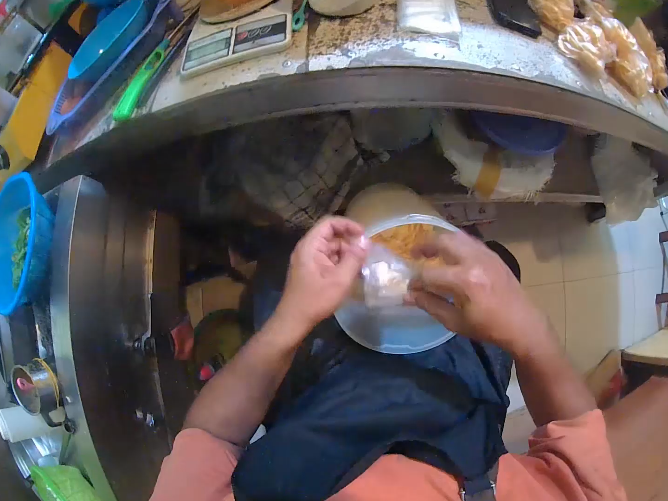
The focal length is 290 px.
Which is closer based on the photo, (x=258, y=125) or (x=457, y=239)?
(x=457, y=239)

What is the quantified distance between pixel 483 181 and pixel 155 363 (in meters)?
0.791

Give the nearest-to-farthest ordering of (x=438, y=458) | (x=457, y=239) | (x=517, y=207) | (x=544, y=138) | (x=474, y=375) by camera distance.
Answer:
(x=438, y=458) → (x=457, y=239) → (x=474, y=375) → (x=544, y=138) → (x=517, y=207)

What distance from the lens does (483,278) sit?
224 mm

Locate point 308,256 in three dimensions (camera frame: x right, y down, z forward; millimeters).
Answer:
(-26, 6, 295)

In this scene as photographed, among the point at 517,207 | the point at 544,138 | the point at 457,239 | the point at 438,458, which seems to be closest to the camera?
the point at 438,458

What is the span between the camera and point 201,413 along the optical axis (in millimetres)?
297

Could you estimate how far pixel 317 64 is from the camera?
0.268m

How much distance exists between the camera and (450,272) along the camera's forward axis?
0.234 metres

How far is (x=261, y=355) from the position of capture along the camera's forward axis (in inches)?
11.43

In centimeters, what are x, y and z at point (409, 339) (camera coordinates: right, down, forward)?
(12.7, 15.2, 46.2)

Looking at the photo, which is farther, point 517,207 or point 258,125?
point 517,207

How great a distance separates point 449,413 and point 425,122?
641mm

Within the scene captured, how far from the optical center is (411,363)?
0.424 meters

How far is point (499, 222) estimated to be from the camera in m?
0.934

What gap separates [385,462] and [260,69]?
0.421m

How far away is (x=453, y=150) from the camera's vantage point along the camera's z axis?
0.568 meters

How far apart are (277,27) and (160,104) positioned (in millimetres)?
178

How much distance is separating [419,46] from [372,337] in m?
0.430

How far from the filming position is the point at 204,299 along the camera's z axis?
3.412ft

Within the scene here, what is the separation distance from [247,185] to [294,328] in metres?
0.419

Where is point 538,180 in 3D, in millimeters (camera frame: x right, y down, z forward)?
(454, -162, 509)
